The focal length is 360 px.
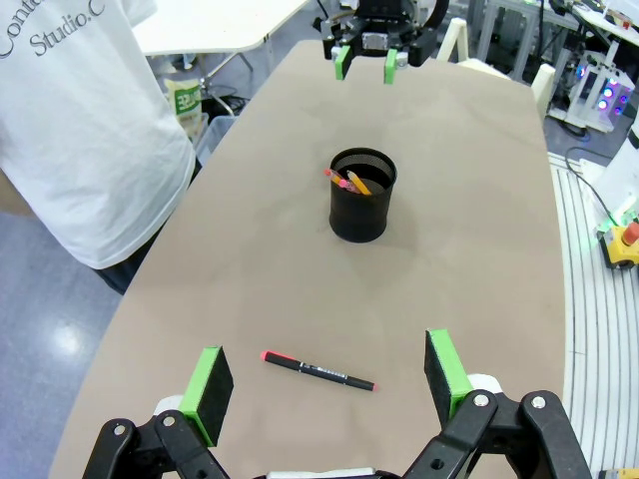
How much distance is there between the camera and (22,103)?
341 mm

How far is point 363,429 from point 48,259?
203.5 cm

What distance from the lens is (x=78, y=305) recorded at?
1.489m

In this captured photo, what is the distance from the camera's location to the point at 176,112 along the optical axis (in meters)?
1.803

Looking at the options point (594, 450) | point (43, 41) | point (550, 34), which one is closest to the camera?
point (43, 41)

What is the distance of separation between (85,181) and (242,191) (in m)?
0.266

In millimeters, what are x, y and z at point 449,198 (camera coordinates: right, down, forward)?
(201, -76, 538)

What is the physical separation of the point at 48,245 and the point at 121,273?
151.6cm

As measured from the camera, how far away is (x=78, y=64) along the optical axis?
0.389 metres

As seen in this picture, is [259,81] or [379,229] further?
[259,81]

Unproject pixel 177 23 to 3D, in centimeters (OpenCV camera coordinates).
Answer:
(-48.4, -75.2, 99.2)

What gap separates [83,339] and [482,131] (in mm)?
1740

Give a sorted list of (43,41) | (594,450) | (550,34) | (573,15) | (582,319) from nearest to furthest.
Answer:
(43,41) < (594,450) < (582,319) < (573,15) < (550,34)

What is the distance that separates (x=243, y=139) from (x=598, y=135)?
273.8 centimetres

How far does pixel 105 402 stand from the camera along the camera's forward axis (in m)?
0.377

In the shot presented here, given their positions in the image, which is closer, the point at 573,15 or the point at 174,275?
the point at 174,275

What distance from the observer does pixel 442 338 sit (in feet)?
0.413

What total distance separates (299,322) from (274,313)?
3.4 cm

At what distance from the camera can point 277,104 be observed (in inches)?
26.58

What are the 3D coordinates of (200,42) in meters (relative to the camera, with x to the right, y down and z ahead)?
(-0.341, -0.577, 0.873)

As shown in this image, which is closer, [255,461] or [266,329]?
[255,461]

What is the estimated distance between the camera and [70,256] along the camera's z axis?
164.1 centimetres

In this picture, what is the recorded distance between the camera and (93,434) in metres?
0.352
